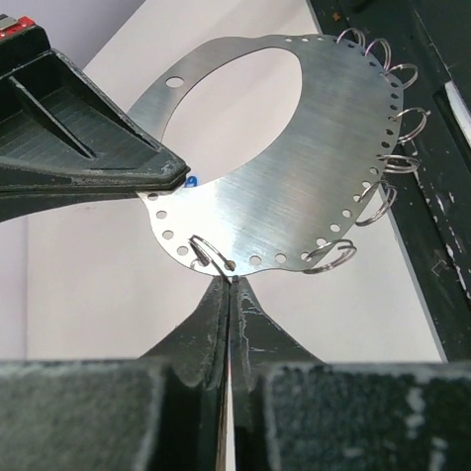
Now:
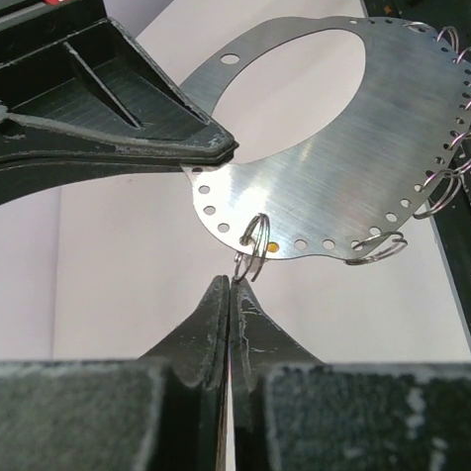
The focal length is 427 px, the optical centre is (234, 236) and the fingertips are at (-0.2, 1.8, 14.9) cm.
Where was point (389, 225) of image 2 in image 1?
[333, 235]
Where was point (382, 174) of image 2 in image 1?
[324, 188]
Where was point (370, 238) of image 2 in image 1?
[318, 249]
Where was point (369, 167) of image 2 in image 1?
[312, 182]
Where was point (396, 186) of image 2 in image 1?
[337, 198]
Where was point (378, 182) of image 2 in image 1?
[321, 195]
